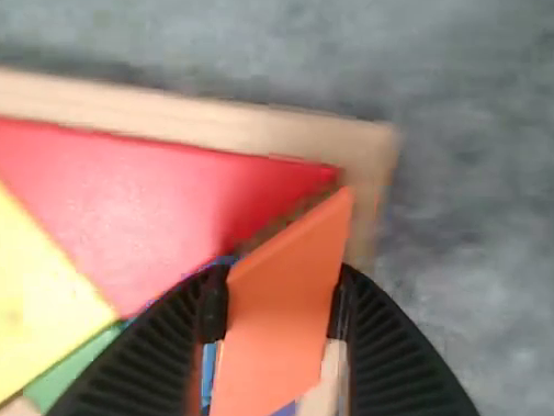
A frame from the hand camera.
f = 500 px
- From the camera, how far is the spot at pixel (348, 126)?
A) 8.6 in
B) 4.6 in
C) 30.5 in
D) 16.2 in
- B
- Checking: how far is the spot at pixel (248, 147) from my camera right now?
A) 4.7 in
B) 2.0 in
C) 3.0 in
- A
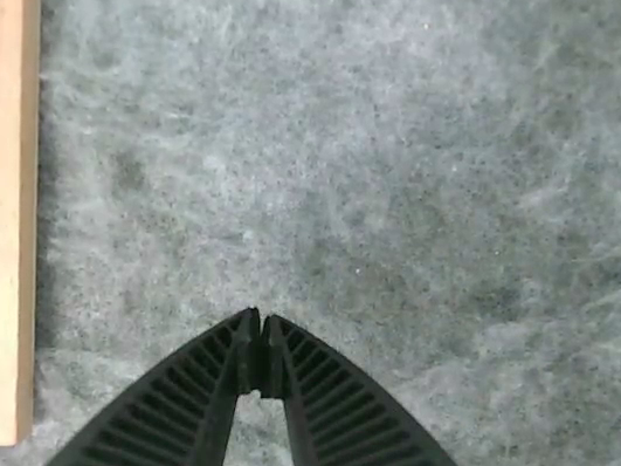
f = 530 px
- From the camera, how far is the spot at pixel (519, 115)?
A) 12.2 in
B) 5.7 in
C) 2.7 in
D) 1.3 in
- B
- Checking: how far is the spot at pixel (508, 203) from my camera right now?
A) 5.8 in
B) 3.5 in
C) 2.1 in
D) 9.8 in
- A
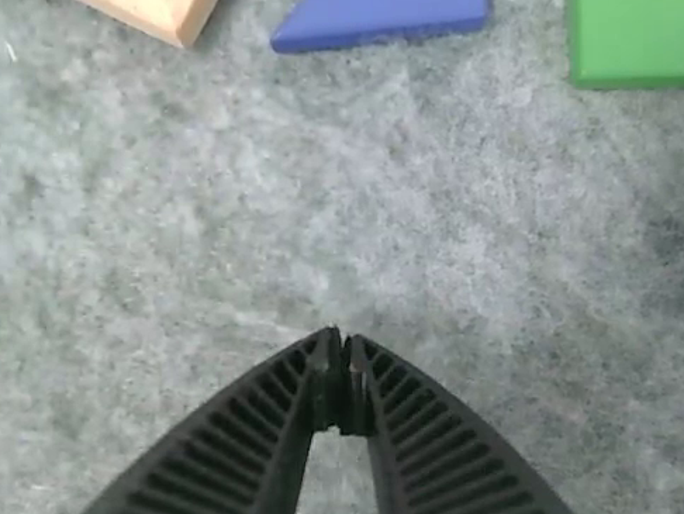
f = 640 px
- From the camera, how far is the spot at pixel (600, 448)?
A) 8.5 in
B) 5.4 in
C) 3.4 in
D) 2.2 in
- B
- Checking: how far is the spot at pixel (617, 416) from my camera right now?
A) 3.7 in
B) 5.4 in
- B
